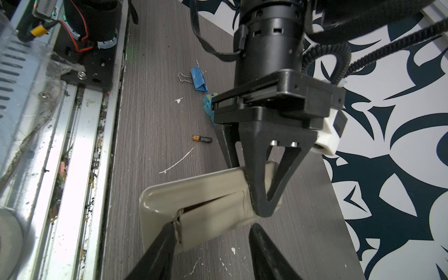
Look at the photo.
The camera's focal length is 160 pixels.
| finger alignment to the blue clip @ 196,73 | left: 0.035 m, up: 0.057 m |
| claw tip to the battery @ 196,138 distance | 0.221 m |
| fingertip approach distance the blue clip @ 196,73 | 0.327 m |
